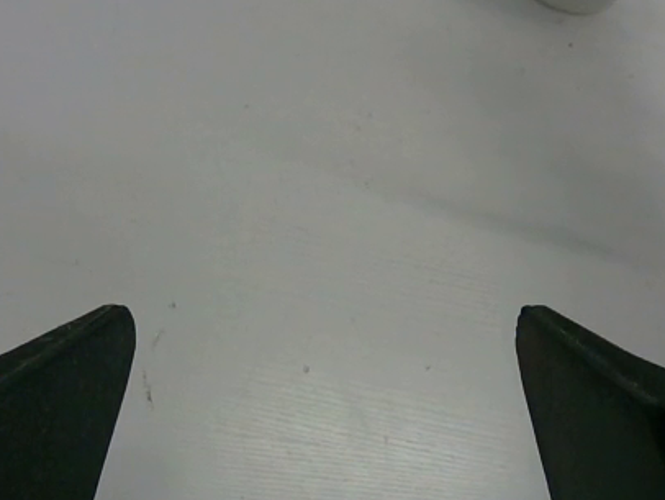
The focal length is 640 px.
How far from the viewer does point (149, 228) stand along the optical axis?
1.318 feet

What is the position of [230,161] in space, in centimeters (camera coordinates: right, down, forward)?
(-6.9, -6.0, 43.3)

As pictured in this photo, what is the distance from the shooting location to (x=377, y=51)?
0.504 m

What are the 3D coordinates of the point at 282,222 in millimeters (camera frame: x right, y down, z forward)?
(-33, -19, 430)

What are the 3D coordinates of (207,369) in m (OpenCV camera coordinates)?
(-0.075, 0.071, 0.385)

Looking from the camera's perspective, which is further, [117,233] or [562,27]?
[562,27]

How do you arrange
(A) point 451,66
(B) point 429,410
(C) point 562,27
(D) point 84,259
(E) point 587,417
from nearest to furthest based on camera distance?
1. (E) point 587,417
2. (D) point 84,259
3. (B) point 429,410
4. (A) point 451,66
5. (C) point 562,27

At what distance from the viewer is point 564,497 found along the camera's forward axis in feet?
0.387

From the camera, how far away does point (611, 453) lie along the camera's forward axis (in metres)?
0.097

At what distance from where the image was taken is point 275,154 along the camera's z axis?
445 mm

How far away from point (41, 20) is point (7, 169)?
0.362ft

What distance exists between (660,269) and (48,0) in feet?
1.659

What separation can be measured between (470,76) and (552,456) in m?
0.442

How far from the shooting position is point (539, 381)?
133mm

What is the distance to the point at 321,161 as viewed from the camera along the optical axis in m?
0.455

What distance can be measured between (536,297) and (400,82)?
19.5cm

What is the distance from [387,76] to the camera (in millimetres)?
498

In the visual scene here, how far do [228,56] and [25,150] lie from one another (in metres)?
0.152

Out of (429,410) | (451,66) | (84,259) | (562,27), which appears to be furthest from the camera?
(562,27)

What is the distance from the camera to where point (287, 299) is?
414 mm

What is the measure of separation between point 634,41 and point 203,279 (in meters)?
0.478

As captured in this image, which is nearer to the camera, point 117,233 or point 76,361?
point 76,361

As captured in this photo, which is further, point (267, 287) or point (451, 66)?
point (451, 66)
